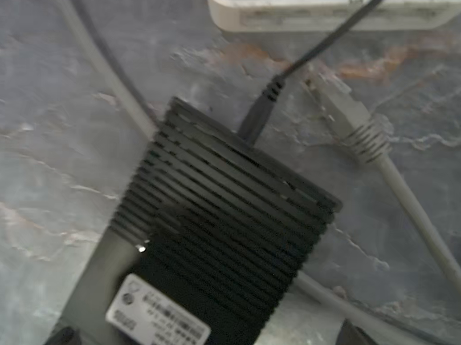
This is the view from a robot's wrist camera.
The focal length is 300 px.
In the camera image, the switch at <217, 234> is absent from which side of the grey network connector at <350, 124>: left or right? right
So that the arms' paths don't cross, which object should the right-hand arm in the image handle, the switch at <217, 234> or the grey network connector at <350, 124>? the grey network connector
If the photo is cropped starting at the upper edge, would the switch at <217, 234> be removed before the grey network connector at <350, 124>? no
